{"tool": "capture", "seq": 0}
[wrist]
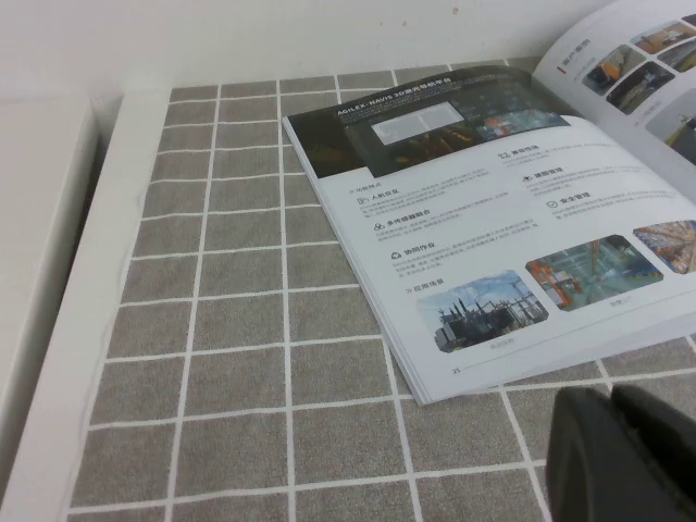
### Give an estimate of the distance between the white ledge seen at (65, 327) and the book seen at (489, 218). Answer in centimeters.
24.3

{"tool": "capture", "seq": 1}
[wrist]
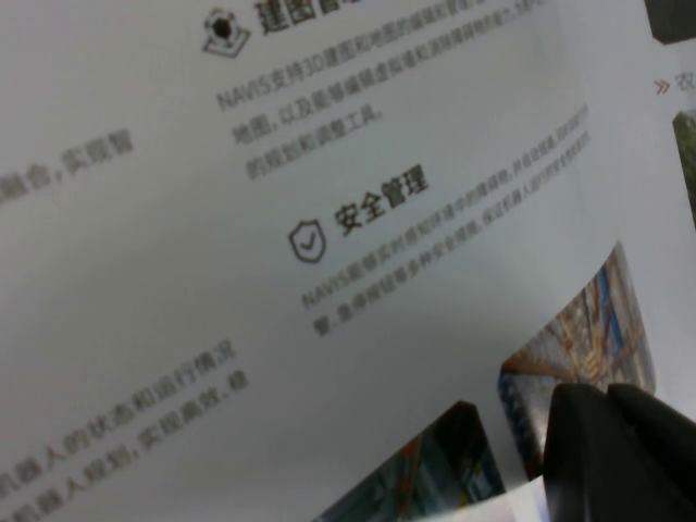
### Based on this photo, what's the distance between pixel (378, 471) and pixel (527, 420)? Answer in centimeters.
3.6

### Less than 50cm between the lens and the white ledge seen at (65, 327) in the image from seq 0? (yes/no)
Yes.

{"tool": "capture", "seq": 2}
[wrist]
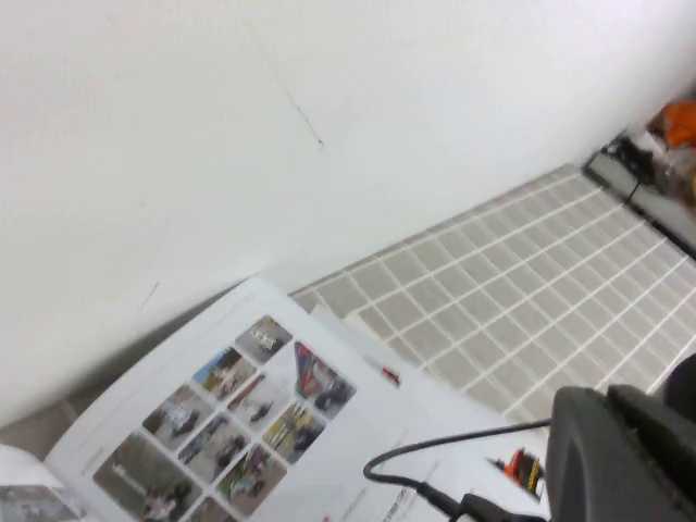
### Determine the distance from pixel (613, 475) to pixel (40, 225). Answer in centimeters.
28.1

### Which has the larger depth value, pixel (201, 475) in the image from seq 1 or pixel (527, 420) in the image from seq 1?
pixel (527, 420) in the image from seq 1

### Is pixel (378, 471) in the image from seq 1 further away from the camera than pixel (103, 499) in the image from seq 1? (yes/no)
Yes.

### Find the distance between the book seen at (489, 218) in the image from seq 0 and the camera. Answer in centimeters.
38.7

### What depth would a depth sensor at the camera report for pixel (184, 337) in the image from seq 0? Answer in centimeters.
33.6

